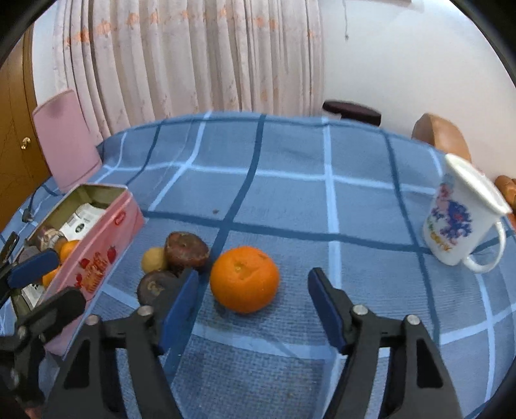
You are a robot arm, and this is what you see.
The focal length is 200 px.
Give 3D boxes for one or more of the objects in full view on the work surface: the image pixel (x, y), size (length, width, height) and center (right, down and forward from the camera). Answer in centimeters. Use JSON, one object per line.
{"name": "dark brown round fruit", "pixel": [183, 250], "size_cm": [3.3, 3.0, 2.6], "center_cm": [-5.5, 3.7, 15.0]}

